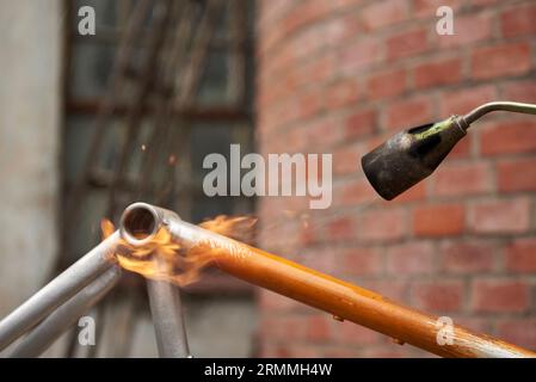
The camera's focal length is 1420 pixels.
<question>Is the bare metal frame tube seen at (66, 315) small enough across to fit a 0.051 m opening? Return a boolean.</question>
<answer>True</answer>
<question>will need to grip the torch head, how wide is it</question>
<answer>Roughly 0.06 m</answer>
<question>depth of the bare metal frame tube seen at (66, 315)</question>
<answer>Roughly 1.62 m</answer>
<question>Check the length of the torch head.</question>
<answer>Roughly 0.12 m</answer>
